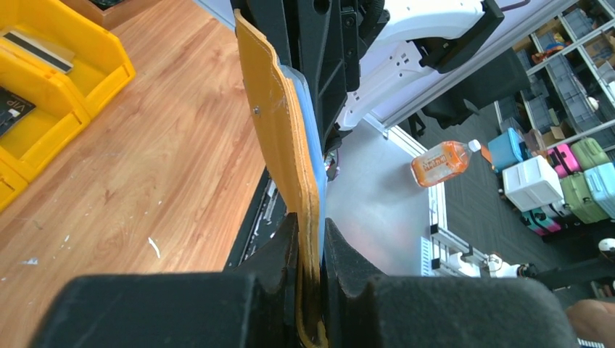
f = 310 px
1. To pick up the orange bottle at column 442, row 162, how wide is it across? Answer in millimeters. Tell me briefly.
The true width of the orange bottle at column 442, row 162 is 100 millimeters.
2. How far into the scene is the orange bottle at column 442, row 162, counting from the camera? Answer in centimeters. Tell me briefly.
The distance between the lens and the orange bottle at column 442, row 162 is 89.6 centimeters.
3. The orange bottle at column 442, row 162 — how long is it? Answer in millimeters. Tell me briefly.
Measured along its longest side, the orange bottle at column 442, row 162 is about 203 millimeters.
